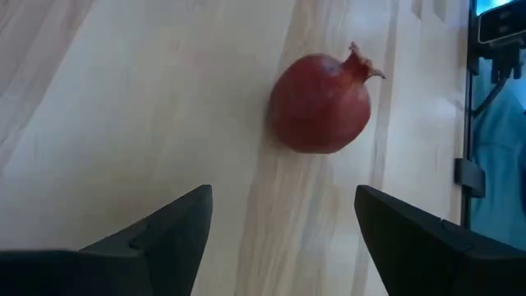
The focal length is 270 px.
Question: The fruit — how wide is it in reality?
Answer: 45 millimetres

